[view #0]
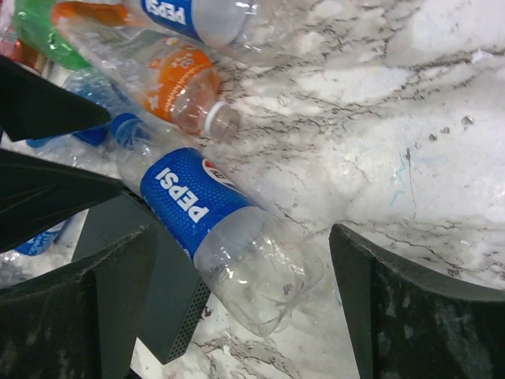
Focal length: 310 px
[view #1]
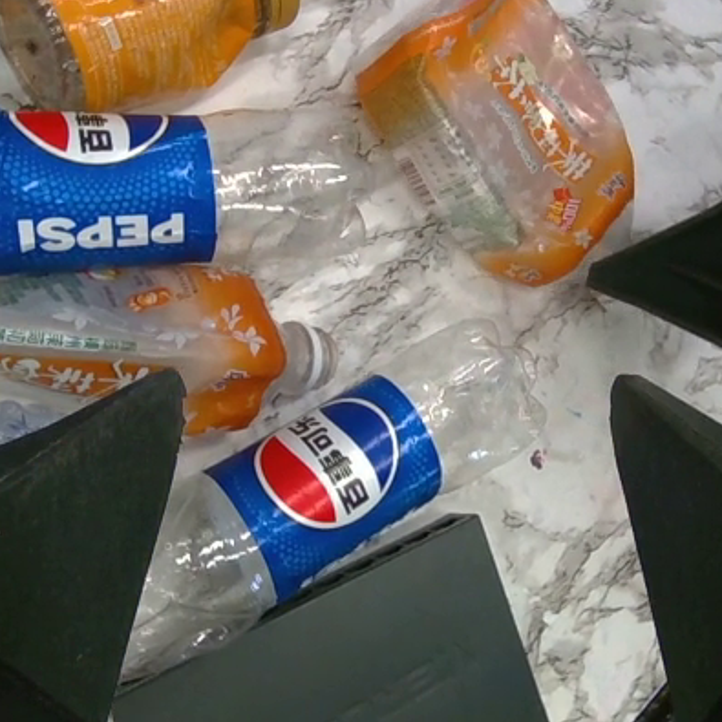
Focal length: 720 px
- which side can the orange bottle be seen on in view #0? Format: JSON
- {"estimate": "left"}
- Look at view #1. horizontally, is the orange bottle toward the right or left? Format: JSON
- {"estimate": "left"}
